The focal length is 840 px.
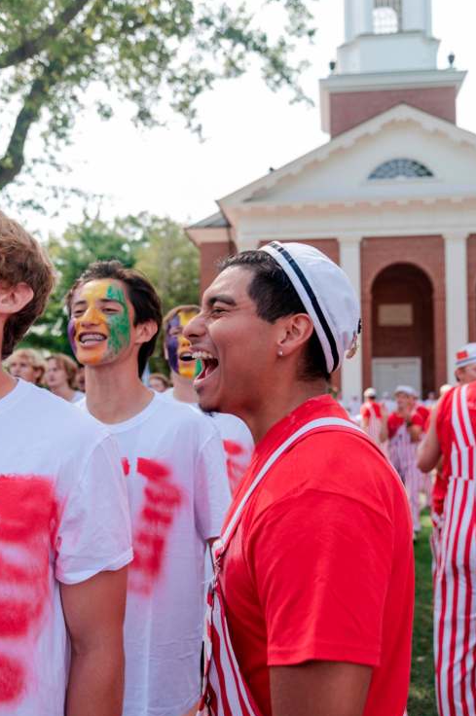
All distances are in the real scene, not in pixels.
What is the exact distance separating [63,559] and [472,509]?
303cm

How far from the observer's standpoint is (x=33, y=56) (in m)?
10.6

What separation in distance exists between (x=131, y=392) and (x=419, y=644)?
4604 millimetres

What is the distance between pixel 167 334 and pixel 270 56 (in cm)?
903

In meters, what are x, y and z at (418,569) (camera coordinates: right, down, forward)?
(2.10, 2.46, 9.79)

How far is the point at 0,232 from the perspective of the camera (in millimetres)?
2042

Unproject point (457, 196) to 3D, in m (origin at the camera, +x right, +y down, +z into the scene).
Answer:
(7.77, -5.69, 29.69)

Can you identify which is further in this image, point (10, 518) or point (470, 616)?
point (470, 616)

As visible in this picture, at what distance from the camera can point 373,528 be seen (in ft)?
4.67

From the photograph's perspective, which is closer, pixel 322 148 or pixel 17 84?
pixel 17 84

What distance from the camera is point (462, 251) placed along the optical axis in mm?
29994

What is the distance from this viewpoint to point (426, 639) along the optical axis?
22.9 ft

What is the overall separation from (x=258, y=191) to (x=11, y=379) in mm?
29103

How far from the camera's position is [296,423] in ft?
5.64

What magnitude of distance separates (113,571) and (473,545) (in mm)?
2854

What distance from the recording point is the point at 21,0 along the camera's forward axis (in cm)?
947

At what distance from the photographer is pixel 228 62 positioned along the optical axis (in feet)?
42.5

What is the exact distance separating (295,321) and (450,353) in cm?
2863

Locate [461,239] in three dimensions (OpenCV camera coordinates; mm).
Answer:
(7991, -4222, 30024)

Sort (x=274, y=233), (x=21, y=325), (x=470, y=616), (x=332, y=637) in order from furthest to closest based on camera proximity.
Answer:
(x=274, y=233)
(x=470, y=616)
(x=21, y=325)
(x=332, y=637)

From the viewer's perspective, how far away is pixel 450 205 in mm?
30095

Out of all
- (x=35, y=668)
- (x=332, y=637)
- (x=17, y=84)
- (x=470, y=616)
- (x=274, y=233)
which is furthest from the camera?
(x=274, y=233)

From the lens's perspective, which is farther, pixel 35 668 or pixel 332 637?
pixel 35 668
